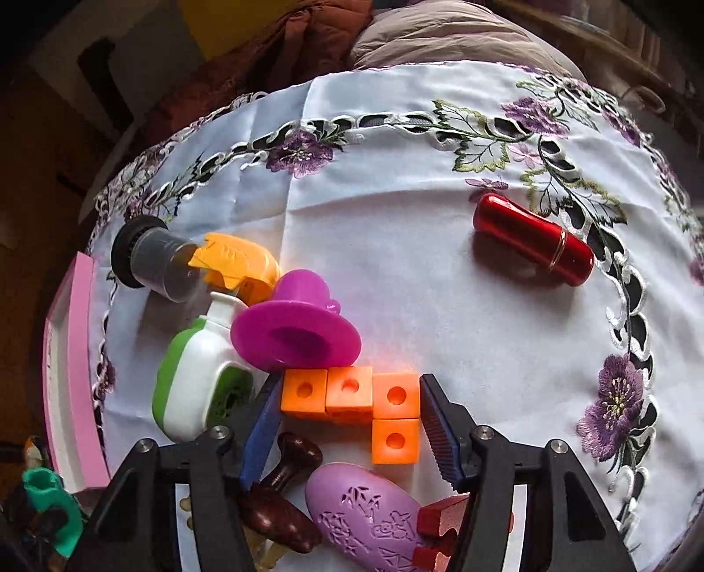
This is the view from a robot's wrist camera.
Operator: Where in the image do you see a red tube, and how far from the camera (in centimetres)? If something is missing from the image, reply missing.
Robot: [533, 240], 11.3 centimeters
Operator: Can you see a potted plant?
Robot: no
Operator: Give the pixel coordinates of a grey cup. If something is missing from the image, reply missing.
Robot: [150, 260]
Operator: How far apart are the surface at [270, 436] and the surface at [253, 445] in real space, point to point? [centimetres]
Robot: 1.9 centimeters
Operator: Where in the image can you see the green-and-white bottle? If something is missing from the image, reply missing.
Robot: [194, 383]
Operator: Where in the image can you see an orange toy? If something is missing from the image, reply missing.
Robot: [238, 264]
